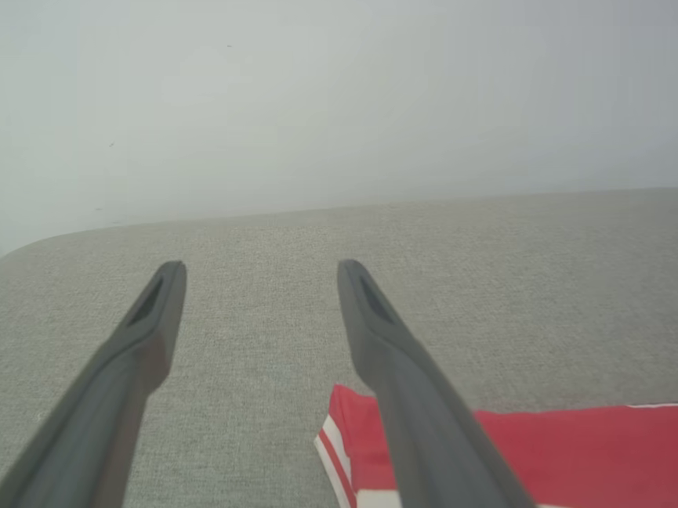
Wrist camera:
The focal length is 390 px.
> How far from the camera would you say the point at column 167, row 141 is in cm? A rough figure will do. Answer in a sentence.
The point at column 167, row 141 sits 57cm from the camera.
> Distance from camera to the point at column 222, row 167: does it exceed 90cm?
no
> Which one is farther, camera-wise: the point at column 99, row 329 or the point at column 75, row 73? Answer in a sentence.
Of the point at column 99, row 329 and the point at column 75, row 73, the more remote from the camera is the point at column 75, row 73.
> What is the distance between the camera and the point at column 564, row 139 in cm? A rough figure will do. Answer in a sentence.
Along the camera's viewing axis, the point at column 564, row 139 is 63cm out.
